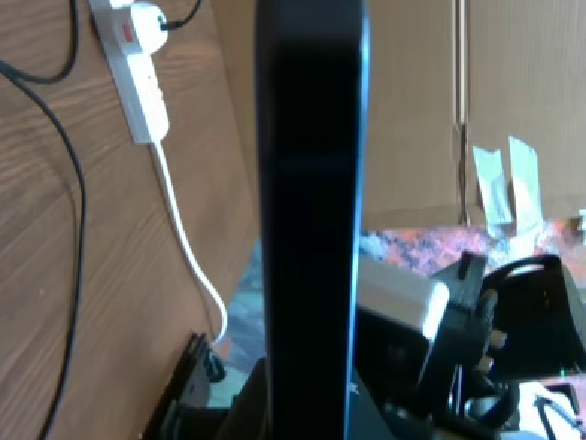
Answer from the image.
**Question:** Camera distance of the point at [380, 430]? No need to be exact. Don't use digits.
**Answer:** Seven centimetres

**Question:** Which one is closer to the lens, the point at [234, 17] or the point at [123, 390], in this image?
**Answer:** The point at [123, 390]

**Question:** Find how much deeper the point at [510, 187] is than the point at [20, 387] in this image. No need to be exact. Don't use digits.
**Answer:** Fifty-six centimetres

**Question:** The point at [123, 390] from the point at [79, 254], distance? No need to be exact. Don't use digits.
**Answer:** Sixteen centimetres

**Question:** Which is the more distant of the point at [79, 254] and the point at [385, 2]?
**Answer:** The point at [385, 2]

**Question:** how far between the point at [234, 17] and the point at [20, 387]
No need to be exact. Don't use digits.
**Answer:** Seventy-one centimetres

